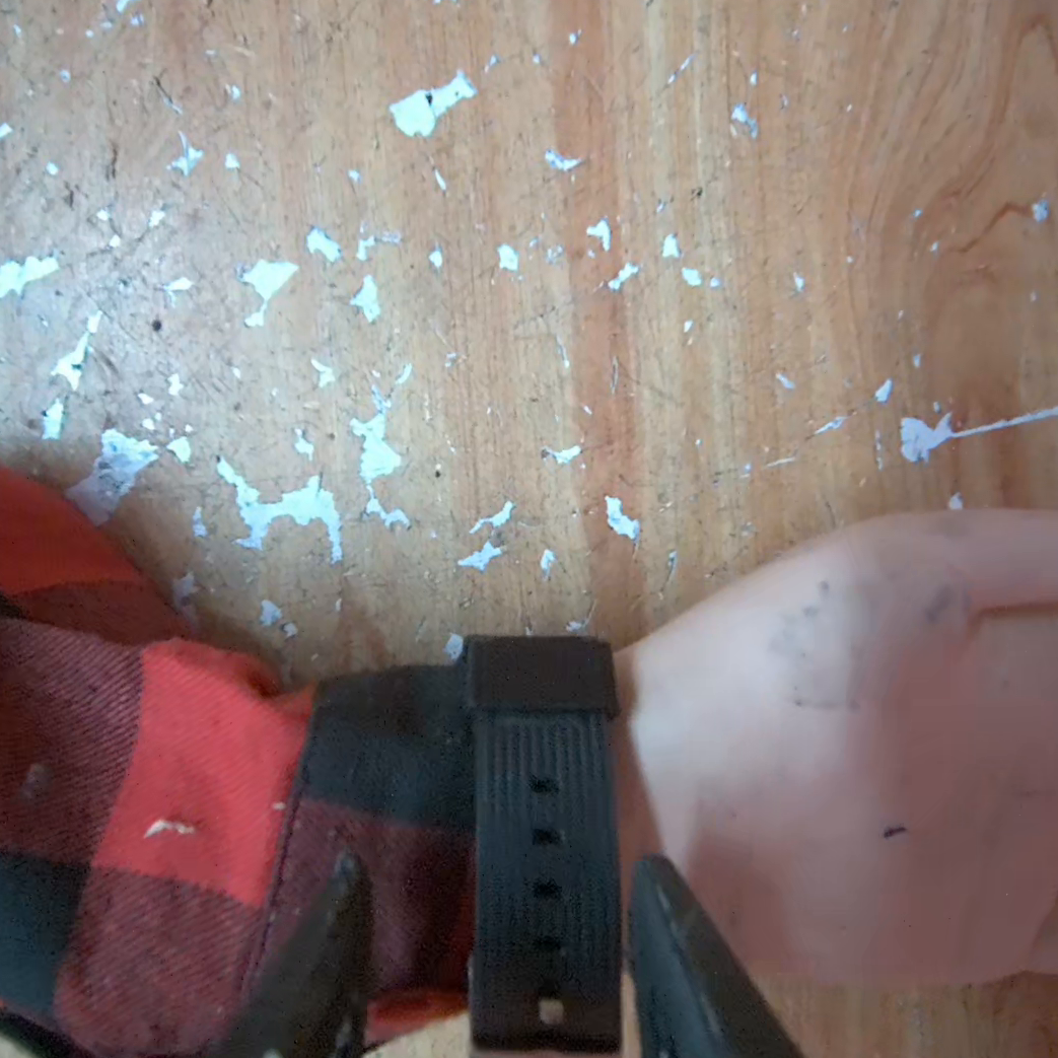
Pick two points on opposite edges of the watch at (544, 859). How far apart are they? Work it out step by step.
Actual size ≈ 2.1 cm
Opposite edges: (475, 860), (616, 858)
Size in pixels = √((616 - 475)² + (860 - 858)²) = 141 px
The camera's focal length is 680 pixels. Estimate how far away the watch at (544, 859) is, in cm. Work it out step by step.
Depth = focal length · actual size / size in pixels = 680 · 2.1 / 141 = 10.1 cm
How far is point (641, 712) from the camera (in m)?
0.122
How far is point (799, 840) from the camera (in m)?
0.123
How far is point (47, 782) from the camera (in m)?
0.109
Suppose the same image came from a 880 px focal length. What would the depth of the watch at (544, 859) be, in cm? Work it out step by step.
Depth = focal length · actual size / size in pixels = 880 · 2.1 / 141 = 13.1 cm
